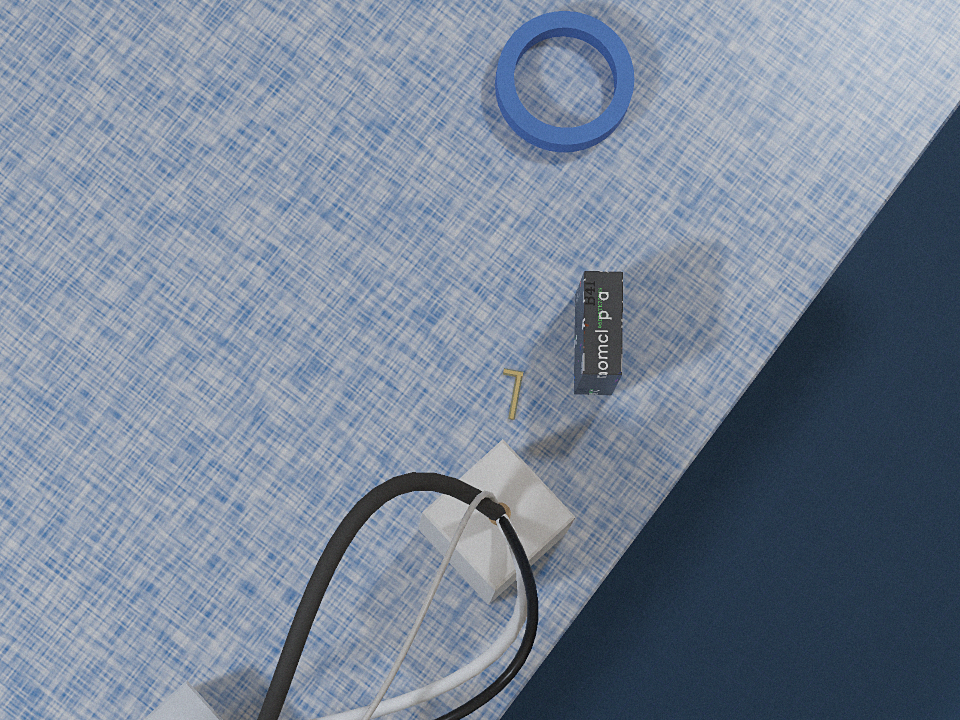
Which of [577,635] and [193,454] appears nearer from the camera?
[193,454]

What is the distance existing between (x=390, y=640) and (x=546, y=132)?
1.271 ft

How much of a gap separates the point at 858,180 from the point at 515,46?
27.3 centimetres

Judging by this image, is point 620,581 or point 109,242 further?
point 620,581

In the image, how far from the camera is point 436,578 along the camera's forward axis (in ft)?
7.099

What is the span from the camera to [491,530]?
7.510 feet

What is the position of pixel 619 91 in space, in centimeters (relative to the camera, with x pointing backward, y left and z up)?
(-242.2, -10.2, 19.7)

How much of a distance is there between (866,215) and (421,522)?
40.8 centimetres

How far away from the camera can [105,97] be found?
95.55 inches

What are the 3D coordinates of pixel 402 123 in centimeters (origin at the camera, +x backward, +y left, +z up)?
(-243.4, 5.7, 17.4)

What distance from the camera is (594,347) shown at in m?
2.324

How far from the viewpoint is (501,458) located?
229.9 cm

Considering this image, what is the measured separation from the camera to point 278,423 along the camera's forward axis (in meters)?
2.390

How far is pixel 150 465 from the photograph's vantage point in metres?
2.380

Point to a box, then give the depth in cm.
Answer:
(598,333), 232.6 cm

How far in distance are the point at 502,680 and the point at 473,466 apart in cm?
20.6

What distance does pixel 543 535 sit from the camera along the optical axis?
229.0cm

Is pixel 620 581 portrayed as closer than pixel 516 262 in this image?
No
